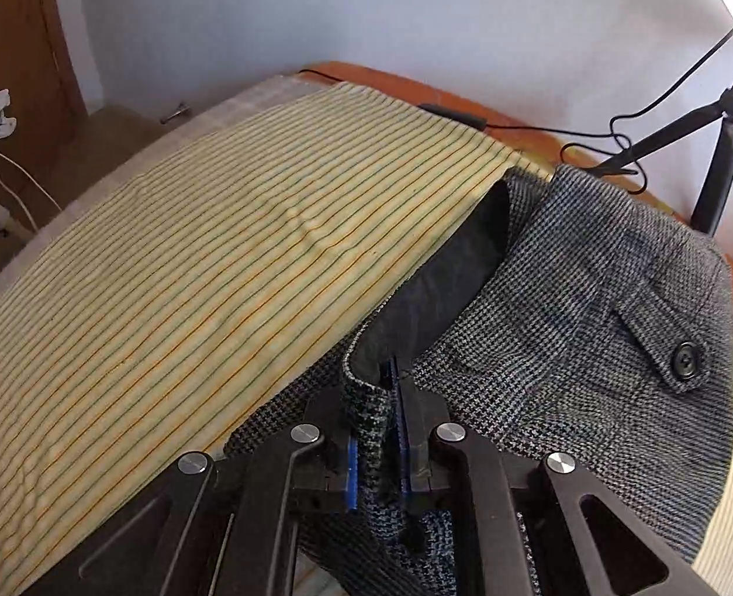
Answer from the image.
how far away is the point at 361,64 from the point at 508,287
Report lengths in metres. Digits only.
0.39
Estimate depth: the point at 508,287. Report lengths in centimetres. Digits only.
15
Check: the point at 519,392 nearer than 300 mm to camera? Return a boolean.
True
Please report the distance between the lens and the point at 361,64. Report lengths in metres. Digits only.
0.39
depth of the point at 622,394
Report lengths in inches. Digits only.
5
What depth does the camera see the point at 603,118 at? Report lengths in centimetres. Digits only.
28
